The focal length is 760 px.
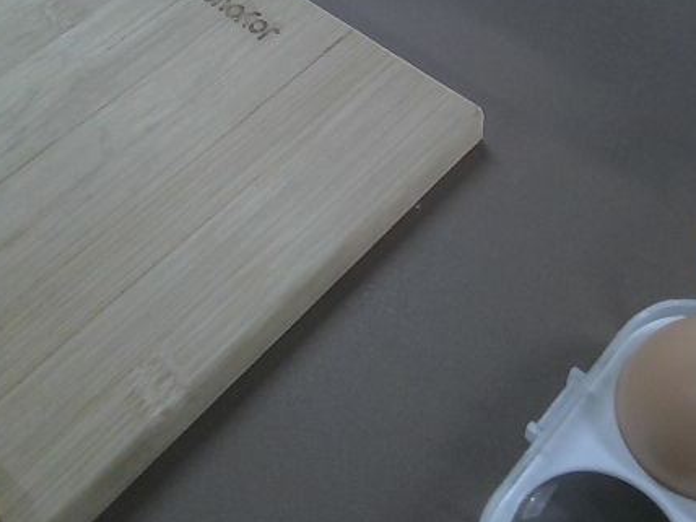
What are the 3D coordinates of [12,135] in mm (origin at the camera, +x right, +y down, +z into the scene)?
(-122, -45, 276)

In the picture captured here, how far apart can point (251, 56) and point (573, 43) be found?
0.128 meters

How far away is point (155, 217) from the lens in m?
0.253

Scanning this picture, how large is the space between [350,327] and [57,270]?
0.314ft

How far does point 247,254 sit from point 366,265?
0.041 m

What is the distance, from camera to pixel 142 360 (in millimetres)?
229

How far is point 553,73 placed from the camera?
0.290 metres

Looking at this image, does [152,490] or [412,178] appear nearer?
[152,490]

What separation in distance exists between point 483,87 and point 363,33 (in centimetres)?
5.8

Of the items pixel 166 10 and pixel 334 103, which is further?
pixel 166 10

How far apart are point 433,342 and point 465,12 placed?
0.491 feet

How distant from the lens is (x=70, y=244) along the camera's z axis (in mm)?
251

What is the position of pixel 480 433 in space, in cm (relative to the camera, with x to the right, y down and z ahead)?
(3.9, 5.1, 22.5)

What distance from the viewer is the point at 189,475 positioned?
0.228m

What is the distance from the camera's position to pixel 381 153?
25.9 cm

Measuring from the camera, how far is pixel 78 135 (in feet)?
0.895

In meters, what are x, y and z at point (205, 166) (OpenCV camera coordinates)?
(-0.049, -0.033, 0.261)

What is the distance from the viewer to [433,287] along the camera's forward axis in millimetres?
250

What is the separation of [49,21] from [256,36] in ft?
0.283

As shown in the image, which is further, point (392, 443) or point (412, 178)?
point (412, 178)

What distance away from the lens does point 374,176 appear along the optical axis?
0.833 ft

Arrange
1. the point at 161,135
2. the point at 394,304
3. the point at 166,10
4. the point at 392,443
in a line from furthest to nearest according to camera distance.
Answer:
the point at 166,10, the point at 161,135, the point at 394,304, the point at 392,443

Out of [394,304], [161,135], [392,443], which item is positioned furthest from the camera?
[161,135]
